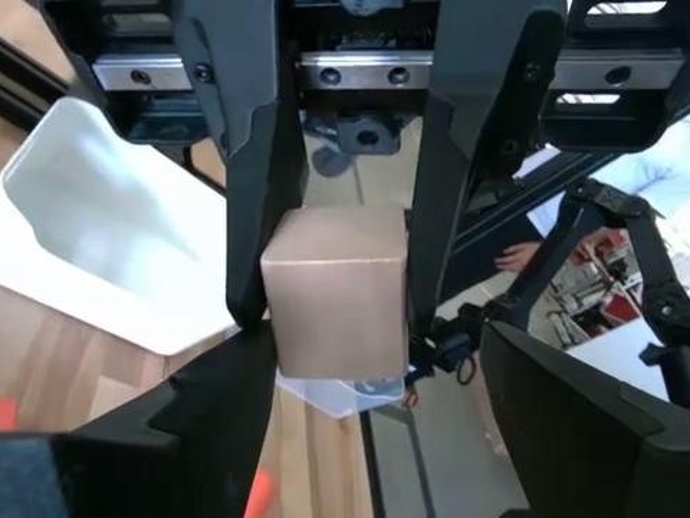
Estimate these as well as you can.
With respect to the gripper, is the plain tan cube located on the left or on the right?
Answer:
left
